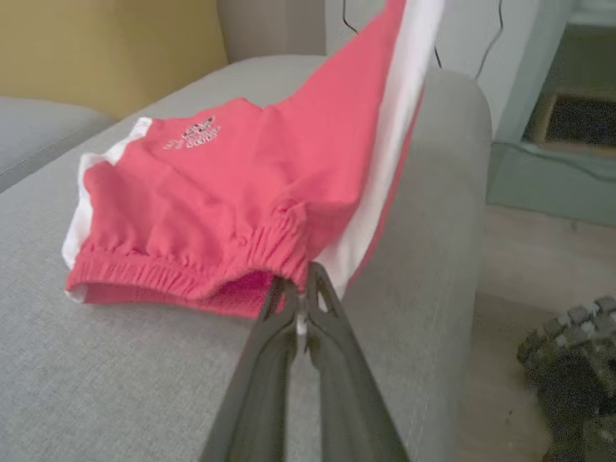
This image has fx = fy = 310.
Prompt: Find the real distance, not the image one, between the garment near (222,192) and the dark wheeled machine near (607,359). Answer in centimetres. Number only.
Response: 47.7

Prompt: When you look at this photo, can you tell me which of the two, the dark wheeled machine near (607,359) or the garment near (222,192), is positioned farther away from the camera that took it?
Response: dark wheeled machine

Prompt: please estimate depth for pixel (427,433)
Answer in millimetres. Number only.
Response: 180

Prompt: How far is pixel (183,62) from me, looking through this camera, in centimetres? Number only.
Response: 67.3

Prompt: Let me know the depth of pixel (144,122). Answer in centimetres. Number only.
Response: 37.7

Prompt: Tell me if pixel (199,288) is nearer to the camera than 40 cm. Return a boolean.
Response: true

